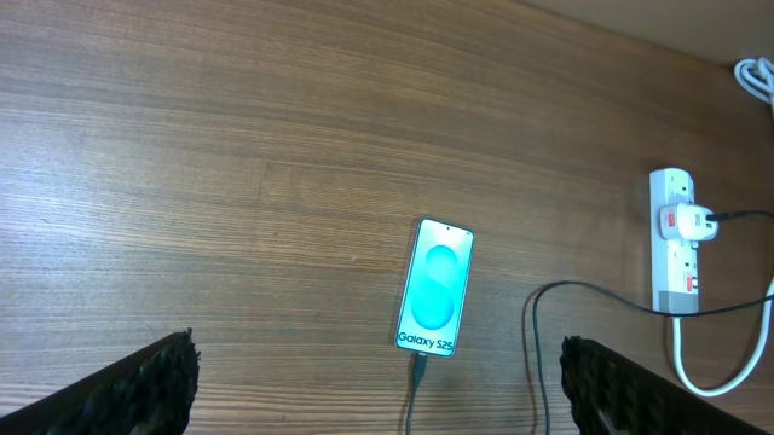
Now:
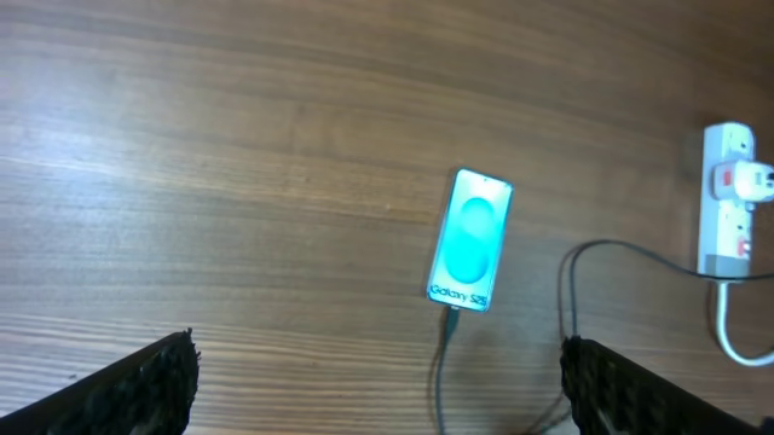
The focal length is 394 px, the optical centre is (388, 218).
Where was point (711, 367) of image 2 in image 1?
hidden
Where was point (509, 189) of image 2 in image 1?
[471, 236]
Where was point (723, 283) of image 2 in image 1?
[677, 318]
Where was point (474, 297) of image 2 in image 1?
[441, 343]
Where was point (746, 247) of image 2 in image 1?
[694, 282]
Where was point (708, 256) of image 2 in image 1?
[660, 293]
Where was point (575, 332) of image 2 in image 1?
[540, 373]
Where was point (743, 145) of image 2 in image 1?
[683, 188]
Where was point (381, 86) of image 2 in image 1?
[346, 142]
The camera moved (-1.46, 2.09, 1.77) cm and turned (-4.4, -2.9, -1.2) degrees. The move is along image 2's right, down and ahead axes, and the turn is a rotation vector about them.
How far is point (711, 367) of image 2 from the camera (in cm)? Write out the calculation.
Match in image 1: hidden, so can't triangulate
Depth by eye ≈ 50.4 cm
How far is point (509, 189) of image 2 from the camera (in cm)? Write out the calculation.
Match in image 1: (471, 236)
Lens distortion: small
Without the rotation = (471, 236) rotated by (4.4, 2.9, 1.2) degrees = (492, 208)
Parallax in y = 208 - 189 = 19 px
Pixels from centre = 208 - 218 = -10 px
Depth = (focal length · move down - pixels from centre · move ahead) / parallax = (394 · 2.09 - (-10) · 1.77) / 19 = (823.46 - (-17.7)) / 19 = 841.16 / 19 = 44.3 cm
